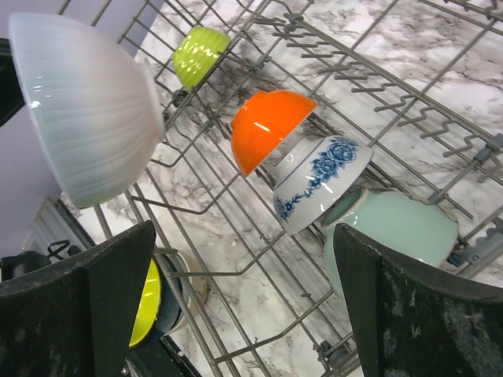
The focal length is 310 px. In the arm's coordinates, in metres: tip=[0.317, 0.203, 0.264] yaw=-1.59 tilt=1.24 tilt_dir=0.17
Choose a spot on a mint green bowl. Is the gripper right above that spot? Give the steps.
Mint green bowl: at (414, 228)
Spot straight below the gripper: (328, 258)
Gap right in the image ≈ 0.071 m
Gap up in the image ≈ 0.014 m
Image right, in the arm's axes = (cos(yaw), sin(yaw)) = (cos(-1.59), sin(-1.59)) = (-0.019, -1.000)
Image up, in the arm's axes = (-sin(yaw), cos(yaw)) = (1.000, -0.019)
Move = gap right × image right + gap up × image up = 0.071 × (-0.019, -1.000) + 0.014 × (1.000, -0.019) = (0.013, -0.071) m
Goal = tip + move = (0.317, 0.203) + (0.013, -0.071) = (0.330, 0.132) m
Length of the move = √(0.013² + (-0.071)²) = 0.072 m
Lined up (within 0.02 m)? 0.072 ≥ 0.02, so no
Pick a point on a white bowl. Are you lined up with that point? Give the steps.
White bowl: at (91, 100)
Spot straight below the gripper: (328, 258)
Gap right in the image ≈ -0.061 m
Gap up in the image ≈ 0.067 m
Image right, in the arm's axes = (cos(yaw), sin(yaw)) = (cos(-1.59), sin(-1.59)) = (-0.019, -1.000)
Image up, in the arm's axes = (-sin(yaw), cos(yaw)) = (1.000, -0.019)
Move = gap right × image right + gap up × image up = -0.061 × (-0.019, -1.000) + 0.067 × (1.000, -0.019) = (0.068, 0.060) m
Goal = tip + move = (0.317, 0.203) + (0.068, 0.060) = (0.385, 0.263) m
Length of the move = √(0.068² + 0.060²) = 0.091 m
Lined up (within 0.02 m)? 0.091 ≥ 0.02, so no
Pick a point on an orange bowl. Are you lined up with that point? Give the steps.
Orange bowl: at (266, 119)
Spot straight below the gripper: (328, 258)
Gap right in the image ≈ -0.045 m
Gap up in the image ≈ 0.138 m
Image right, in the arm's axes = (cos(yaw), sin(yaw)) = (cos(-1.59), sin(-1.59)) = (-0.019, -1.000)
Image up, in the arm's axes = (-sin(yaw), cos(yaw)) = (1.000, -0.019)
Move = gap right × image right + gap up × image up = -0.045 × (-0.019, -1.000) + 0.138 × (1.000, -0.019) = (0.139, 0.042) m
Goal = tip + move = (0.317, 0.203) + (0.139, 0.042) = (0.456, 0.245) m
Length of the move = √(0.139² + 0.042²) = 0.145 m
Lined up (within 0.02 m)? 0.145 ≥ 0.02, so no
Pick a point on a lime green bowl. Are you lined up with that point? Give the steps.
Lime green bowl: at (201, 47)
Spot straight below the gripper: (328, 258)
Gap right in the image ≈ -0.151 m
Gap up in the image ≈ 0.297 m
Image right, in the arm's axes = (cos(yaw), sin(yaw)) = (cos(-1.59), sin(-1.59)) = (-0.019, -1.000)
Image up, in the arm's axes = (-sin(yaw), cos(yaw)) = (1.000, -0.019)
Move = gap right × image right + gap up × image up = -0.151 × (-0.019, -1.000) + 0.297 × (1.000, -0.019) = (0.300, 0.145) m
Goal = tip + move = (0.317, 0.203) + (0.300, 0.145) = (0.617, 0.348) m
Length of the move = √(0.300² + 0.145²) = 0.333 m
Lined up (within 0.02 m)? 0.333 ≥ 0.02, so no
